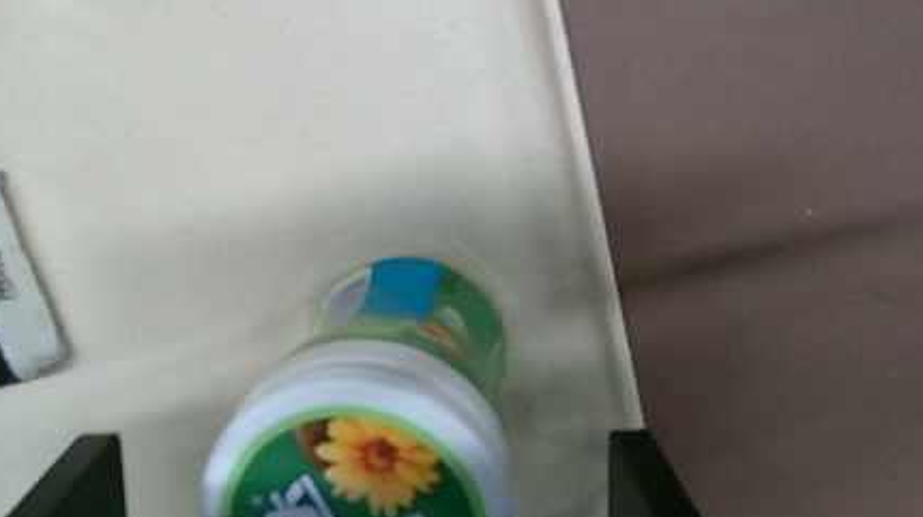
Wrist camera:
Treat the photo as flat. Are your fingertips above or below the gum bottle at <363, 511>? above
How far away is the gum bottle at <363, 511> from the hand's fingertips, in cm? approx. 1.8 cm
